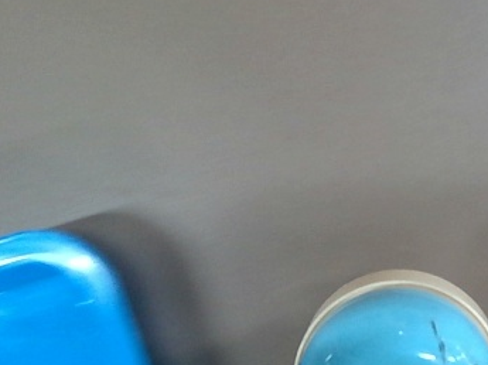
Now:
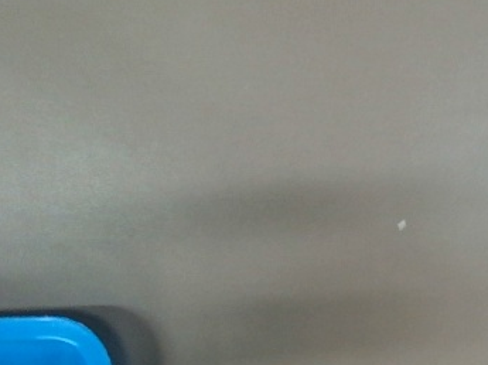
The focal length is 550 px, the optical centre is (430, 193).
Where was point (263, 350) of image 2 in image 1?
[321, 215]
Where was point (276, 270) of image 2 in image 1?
[307, 98]
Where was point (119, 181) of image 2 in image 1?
[60, 37]
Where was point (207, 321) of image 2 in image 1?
[233, 197]
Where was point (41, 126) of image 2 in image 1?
out of view
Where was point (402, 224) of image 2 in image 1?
out of view
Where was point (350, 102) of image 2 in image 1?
out of view
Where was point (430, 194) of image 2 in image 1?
out of view
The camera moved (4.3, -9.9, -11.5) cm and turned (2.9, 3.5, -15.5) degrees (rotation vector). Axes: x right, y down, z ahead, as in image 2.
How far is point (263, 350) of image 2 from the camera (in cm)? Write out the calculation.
In image 1: (321, 215)
Lens distortion: small
Without the rotation = (321, 215) rotated by (-2.9, -3.5, 15.5) degrees = (280, 208)
Shift in y = 208 − 350 = -142 px
Pixels from centre = 208 − 193 = 15 px
Depth = (focal length × move down − pixels from centre × move ahead) ÷ shift = (550 × (-9.9) − 15 × (-11.5)) ÷ (-142) = (-5445 − (-172.5)) ÷ (-142) = -5272.5 ÷ (-142) = 37.1 cm
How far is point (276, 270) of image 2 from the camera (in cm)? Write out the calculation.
In image 1: (307, 98)
Lens distortion: small
Without the rotation = (307, 98) rotated by (-2.9, -3.5, 15.5) degrees = (299, 91)
Shift in y = 91 − 270 = -179 px
Pixels from centre = 91 − 193 = -102 px
Depth = (focal length × move down − pixels from centre × move ahead) ÷ shift = (550 × (-9.9) − (-102) × (-11.5)) ÷ (-179) = (-5445 − 1173) ÷ (-179) = -6618 ÷ (-179) = 37.0 cm
